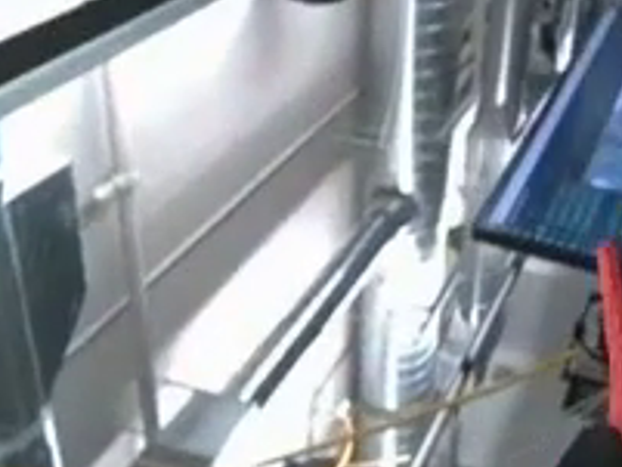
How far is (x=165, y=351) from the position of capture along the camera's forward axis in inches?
149.93

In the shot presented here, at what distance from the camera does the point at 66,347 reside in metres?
2.53

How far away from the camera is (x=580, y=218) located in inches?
41.85

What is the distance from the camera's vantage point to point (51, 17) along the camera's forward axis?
5.657 feet

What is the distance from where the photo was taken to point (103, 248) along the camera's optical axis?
11.124 ft

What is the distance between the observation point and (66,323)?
8.241 ft

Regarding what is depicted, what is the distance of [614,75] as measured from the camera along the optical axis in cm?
132.3

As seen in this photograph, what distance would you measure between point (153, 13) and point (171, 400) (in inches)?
86.18

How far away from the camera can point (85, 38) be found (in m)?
1.79

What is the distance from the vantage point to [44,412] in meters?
2.50

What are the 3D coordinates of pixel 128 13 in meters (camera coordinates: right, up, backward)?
(-0.301, 0.381, -1.894)

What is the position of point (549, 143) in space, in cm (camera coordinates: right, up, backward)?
(28.6, 10.9, -118.1)

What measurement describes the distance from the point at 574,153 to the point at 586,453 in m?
1.12

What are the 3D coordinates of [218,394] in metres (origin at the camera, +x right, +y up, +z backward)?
(-0.340, -0.636, -4.090)
